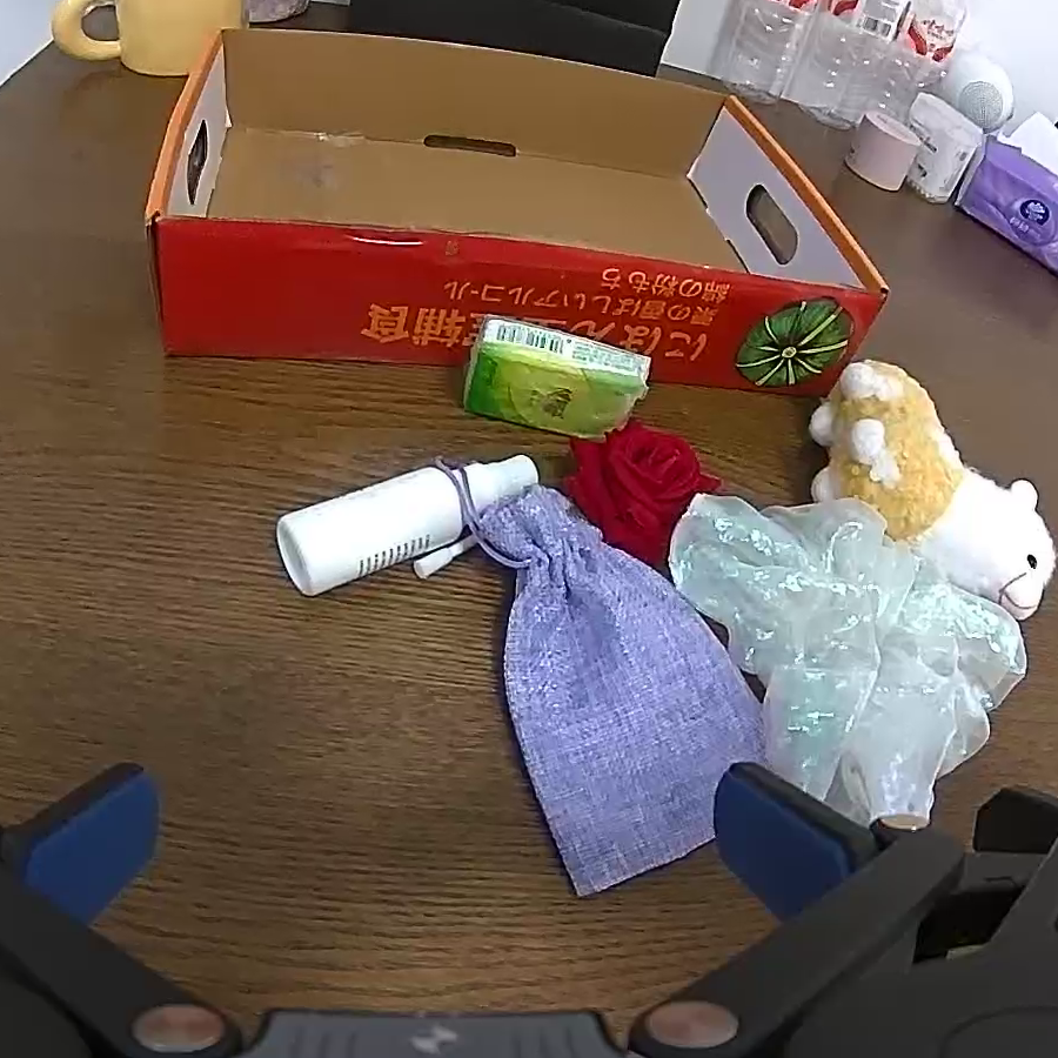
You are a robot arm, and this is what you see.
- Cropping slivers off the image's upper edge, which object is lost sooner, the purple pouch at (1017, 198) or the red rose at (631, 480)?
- The purple pouch
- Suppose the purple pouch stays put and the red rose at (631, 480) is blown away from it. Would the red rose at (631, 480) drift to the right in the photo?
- No
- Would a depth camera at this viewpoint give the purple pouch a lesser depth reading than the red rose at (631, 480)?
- No
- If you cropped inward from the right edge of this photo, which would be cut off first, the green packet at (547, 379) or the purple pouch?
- The purple pouch
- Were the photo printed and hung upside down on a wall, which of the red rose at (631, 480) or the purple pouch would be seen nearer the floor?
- The purple pouch
